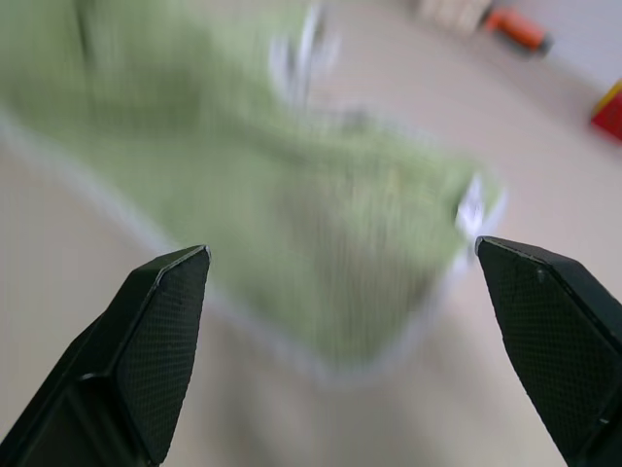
With the spot at pixel column 348, row 349 set to zero depth, the spot at pixel column 338, row 153 sits at 0.08m.
From the spot at pixel column 366, row 161 to the spot at pixel column 338, row 153 it is 0.02m.
The spot at pixel column 135, row 451 and the spot at pixel column 331, row 332 are 0.10m apart.
The picture puts the spot at pixel column 276, row 299 at a depth of 0.16m.
A string stretched from the spot at pixel column 276, row 299 to the spot at pixel column 162, row 356 would measure 0.09m.
